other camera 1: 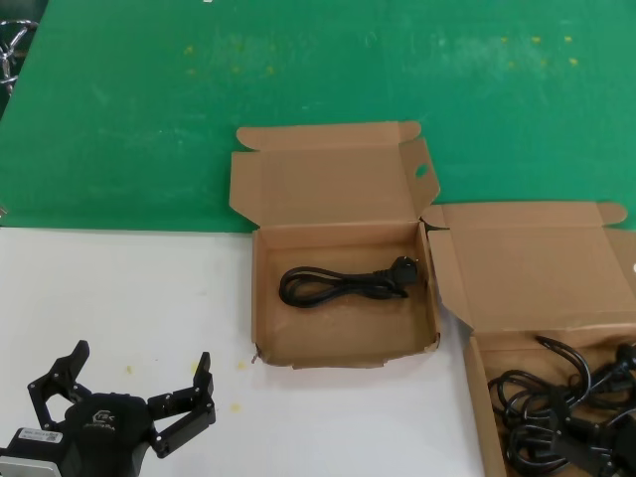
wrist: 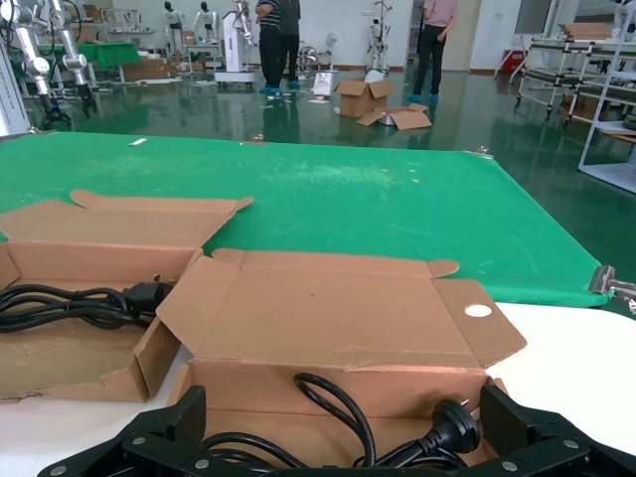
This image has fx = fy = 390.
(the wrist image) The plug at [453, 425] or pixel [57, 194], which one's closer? the plug at [453, 425]
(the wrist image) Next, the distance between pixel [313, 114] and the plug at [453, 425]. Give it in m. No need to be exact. 4.1 metres
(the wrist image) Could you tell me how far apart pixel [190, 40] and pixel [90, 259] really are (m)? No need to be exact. 6.7 metres
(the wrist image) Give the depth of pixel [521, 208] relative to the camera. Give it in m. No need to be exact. 0.6 metres
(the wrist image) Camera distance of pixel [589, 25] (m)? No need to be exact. 3.4 metres
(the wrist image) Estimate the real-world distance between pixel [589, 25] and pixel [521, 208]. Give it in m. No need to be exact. 3.9 metres
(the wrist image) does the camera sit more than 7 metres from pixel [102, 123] no
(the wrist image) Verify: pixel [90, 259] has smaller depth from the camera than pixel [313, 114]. yes
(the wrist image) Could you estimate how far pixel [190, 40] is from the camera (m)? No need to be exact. 6.1 metres
